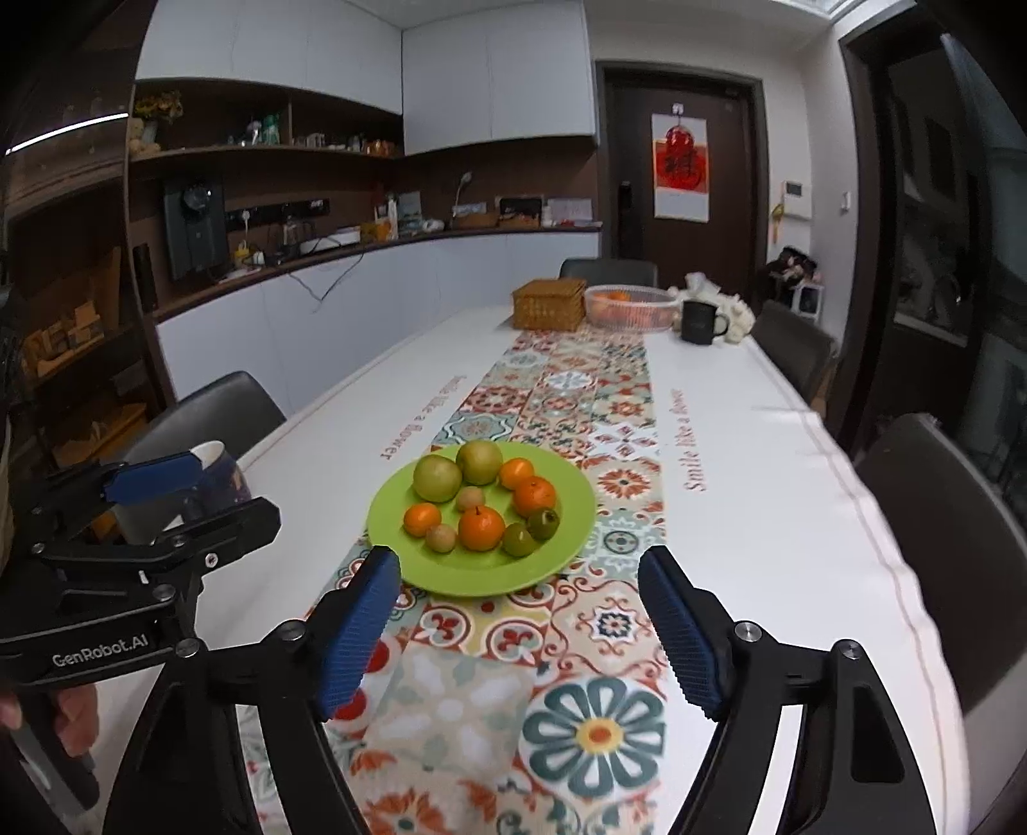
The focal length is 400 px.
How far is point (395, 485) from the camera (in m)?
0.404
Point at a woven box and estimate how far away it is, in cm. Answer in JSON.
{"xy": [547, 302], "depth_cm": 90.0}
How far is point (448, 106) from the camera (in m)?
1.461
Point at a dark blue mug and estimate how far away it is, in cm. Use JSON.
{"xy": [223, 488], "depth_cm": 34.4}
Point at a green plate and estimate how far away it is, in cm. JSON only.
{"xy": [461, 572], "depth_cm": 30.8}
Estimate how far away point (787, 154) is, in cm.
136.8
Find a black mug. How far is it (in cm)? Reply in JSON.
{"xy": [700, 317], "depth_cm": 80.3}
